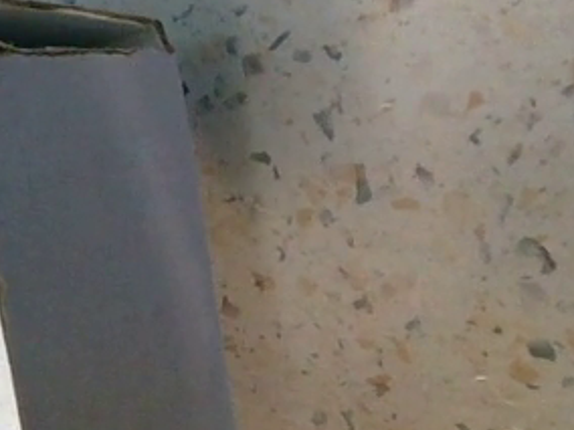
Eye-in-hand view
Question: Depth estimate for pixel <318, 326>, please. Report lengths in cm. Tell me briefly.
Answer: Seen from the camera, pixel <318, 326> lies at a depth of 10.1 cm.

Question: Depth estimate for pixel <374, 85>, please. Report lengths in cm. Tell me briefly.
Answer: Seen from the camera, pixel <374, 85> lies at a depth of 9.1 cm.

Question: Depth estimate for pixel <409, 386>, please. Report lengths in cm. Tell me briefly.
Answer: Seen from the camera, pixel <409, 386> lies at a depth of 9.5 cm.

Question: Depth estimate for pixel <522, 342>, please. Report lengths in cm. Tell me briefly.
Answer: Seen from the camera, pixel <522, 342> lies at a depth of 8.7 cm.

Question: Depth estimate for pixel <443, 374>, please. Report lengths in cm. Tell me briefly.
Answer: Seen from the camera, pixel <443, 374> lies at a depth of 9.2 cm.

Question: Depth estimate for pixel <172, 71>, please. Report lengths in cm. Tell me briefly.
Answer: Seen from the camera, pixel <172, 71> lies at a depth of 9.0 cm.

